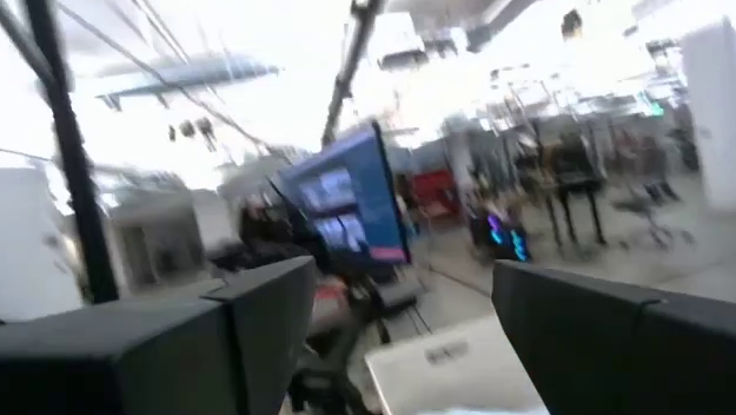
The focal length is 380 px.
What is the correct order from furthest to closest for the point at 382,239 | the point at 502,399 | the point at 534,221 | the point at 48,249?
the point at 534,221 > the point at 48,249 > the point at 382,239 > the point at 502,399

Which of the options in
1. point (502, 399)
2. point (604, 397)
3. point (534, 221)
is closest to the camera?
point (604, 397)

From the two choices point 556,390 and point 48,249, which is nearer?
point 556,390

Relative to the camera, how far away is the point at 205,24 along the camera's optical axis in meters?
3.269

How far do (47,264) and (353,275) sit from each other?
376.3cm

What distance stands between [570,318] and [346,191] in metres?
1.162

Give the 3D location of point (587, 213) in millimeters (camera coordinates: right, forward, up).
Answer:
(2471, 4288, -74)

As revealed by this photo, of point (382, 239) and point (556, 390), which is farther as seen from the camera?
point (382, 239)

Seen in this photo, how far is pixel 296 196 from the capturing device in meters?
1.485

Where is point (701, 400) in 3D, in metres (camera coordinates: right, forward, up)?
(0.044, 0.050, -0.026)

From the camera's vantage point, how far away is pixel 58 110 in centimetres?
65.3

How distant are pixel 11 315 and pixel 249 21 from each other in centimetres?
317.1

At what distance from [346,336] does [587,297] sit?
86.0 cm

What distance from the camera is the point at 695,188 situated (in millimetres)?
3945

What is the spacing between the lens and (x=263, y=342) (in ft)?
0.235

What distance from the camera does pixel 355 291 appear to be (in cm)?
99.9

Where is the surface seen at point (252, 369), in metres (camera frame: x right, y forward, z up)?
(-0.021, 0.068, -0.029)

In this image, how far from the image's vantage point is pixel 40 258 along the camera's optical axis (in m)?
3.347

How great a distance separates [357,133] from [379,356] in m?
0.660

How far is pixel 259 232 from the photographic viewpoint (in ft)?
2.286

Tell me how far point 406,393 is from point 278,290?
2.090 feet

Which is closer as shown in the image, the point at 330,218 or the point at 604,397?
the point at 604,397

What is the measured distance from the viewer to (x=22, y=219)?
3292mm
